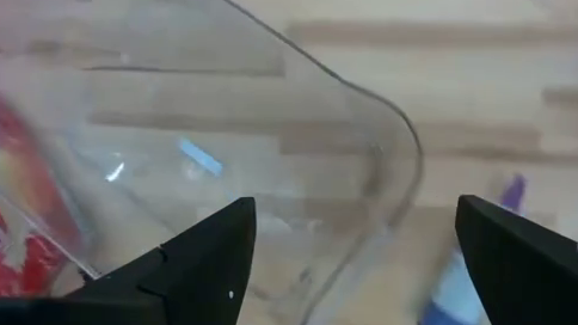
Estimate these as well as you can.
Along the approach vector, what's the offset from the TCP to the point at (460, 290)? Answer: 12.3cm forward.
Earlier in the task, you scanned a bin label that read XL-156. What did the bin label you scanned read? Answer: XL-156
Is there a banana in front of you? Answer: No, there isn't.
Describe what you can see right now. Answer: A clear plastic object with rounded edges lies on a wood-patterned surface beyond two black gripper fingers, with a red item at the left and a blue, white and purple item at the right.
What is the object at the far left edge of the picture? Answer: It is a shiny red object, possibly a packet, only partly in view.
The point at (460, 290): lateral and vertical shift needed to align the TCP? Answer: Move the gripper 8.0cm to the right and 12.7cm down.
